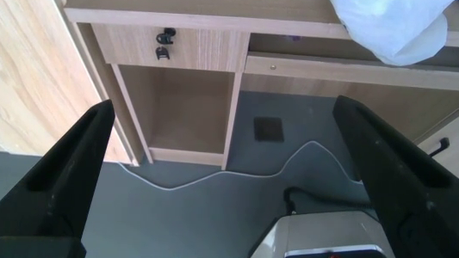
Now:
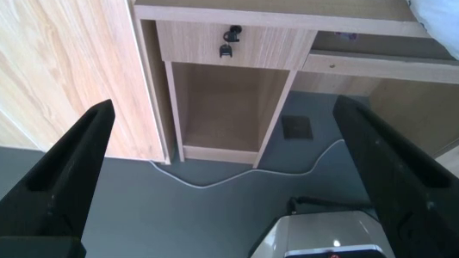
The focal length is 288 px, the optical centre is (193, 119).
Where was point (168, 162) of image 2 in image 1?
[136, 164]
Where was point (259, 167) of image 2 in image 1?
[227, 169]
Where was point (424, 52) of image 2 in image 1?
[364, 54]
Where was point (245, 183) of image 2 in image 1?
[212, 185]
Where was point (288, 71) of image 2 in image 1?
[233, 73]
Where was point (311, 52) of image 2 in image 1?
[249, 53]
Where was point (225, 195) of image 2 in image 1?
[191, 197]
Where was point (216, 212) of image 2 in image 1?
[182, 214]
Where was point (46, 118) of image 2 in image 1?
[4, 120]
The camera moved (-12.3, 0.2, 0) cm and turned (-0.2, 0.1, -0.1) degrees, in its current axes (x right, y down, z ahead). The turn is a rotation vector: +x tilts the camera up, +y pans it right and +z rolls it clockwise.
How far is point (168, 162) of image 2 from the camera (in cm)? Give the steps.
Match in image 1: (136, 164)
Lens distortion: small
Without the rotation = (136, 164) rotated by (0.2, -0.1, 0.1) degrees = (135, 163)
Shift in x = 135 - 168 = -33 px
Pixels from centre = 135 - 193 = -58 px
Depth = (focal length * move right - pixels from centre * move ahead) / shift = (288 * (-12.3) - (-58) * 0) / (-33) = (-3542.4 - 0) / (-33) = -3542.4 / (-33) = 107.3 cm
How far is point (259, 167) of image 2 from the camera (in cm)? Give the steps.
Match in image 1: (227, 169)
Lens distortion: small
Without the rotation = (227, 169) rotated by (0.2, -0.1, 0.1) degrees = (226, 168)
Shift in x = 226 - 259 = -33 px
Pixels from centre = 226 - 193 = 33 px
Depth = (focal length * move right - pixels from centre * move ahead) / shift = (288 * (-12.3) - 33 * 0) / (-33) = (-3542.4 - 0) / (-33) = -3542.4 / (-33) = 107.3 cm
